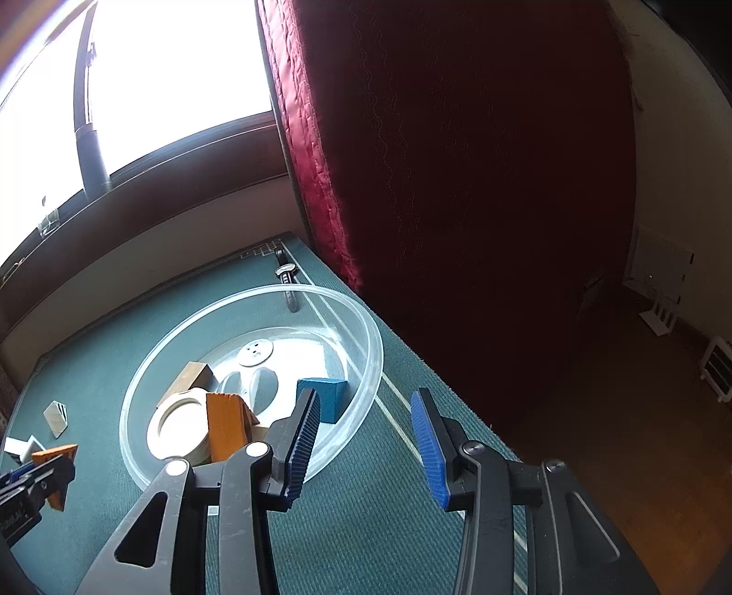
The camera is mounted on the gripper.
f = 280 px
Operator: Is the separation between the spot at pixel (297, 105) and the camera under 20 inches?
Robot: yep
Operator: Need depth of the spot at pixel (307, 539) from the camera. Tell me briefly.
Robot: The spot at pixel (307, 539) sits about 4.6 inches away.
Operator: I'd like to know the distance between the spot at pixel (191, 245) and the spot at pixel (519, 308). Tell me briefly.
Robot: They're about 26.7 inches apart.
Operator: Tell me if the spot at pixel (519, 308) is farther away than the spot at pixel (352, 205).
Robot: yep
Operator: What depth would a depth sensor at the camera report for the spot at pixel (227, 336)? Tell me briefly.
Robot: Close to 10.8 inches.
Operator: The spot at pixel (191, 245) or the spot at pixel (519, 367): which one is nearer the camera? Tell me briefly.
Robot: The spot at pixel (191, 245) is closer to the camera.
